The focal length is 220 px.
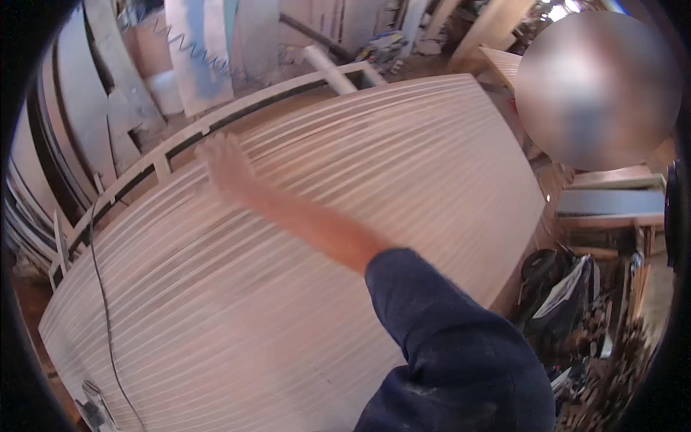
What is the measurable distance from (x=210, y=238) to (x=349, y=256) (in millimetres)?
277

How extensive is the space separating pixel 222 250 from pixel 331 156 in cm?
29.8

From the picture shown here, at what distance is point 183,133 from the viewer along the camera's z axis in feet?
1.415

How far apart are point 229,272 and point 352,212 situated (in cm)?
27.6

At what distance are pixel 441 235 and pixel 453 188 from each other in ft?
0.457

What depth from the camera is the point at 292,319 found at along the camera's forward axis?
39.3 centimetres

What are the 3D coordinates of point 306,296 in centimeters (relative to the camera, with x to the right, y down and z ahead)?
(-7.6, 15.4, 40.8)

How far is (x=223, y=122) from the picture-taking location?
49.7 centimetres

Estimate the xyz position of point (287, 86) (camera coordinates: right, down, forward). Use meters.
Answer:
(-0.171, -0.382, 0.549)

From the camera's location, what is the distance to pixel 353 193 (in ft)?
1.539

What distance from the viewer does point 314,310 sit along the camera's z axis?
1.339ft

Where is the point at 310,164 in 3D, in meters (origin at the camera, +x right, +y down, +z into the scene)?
(-0.075, -0.110, 0.452)

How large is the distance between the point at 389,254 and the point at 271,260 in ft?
0.771

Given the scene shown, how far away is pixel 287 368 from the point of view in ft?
1.192

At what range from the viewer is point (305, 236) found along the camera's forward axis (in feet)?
1.402

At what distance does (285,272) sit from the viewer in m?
0.404

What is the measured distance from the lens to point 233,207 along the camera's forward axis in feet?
1.201
